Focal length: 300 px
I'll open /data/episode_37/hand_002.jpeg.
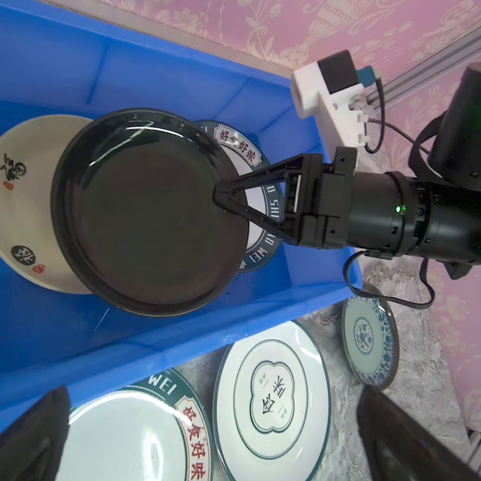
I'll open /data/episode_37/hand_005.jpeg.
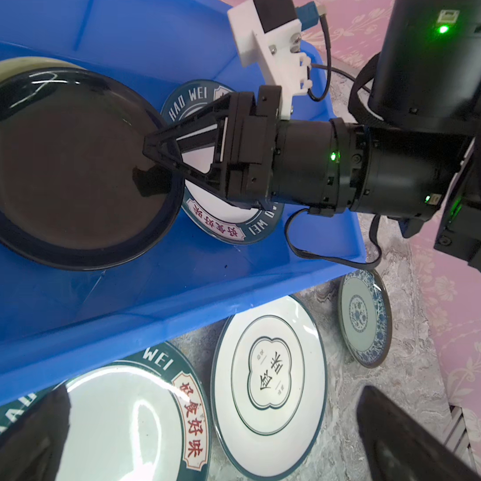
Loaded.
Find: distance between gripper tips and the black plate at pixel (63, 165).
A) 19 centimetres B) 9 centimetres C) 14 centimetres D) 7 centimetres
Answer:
A)
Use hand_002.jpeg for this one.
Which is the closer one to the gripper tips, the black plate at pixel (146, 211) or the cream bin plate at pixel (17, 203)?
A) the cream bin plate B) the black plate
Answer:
B)
